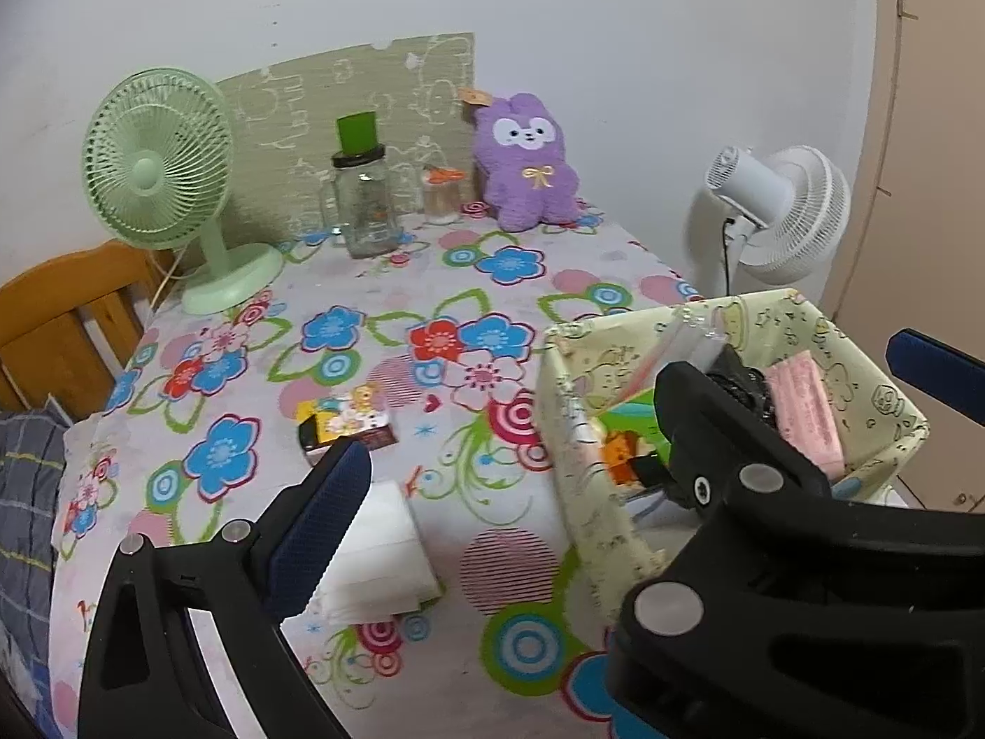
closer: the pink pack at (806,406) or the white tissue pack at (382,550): the white tissue pack
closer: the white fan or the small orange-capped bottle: the small orange-capped bottle
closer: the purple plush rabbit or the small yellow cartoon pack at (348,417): the small yellow cartoon pack
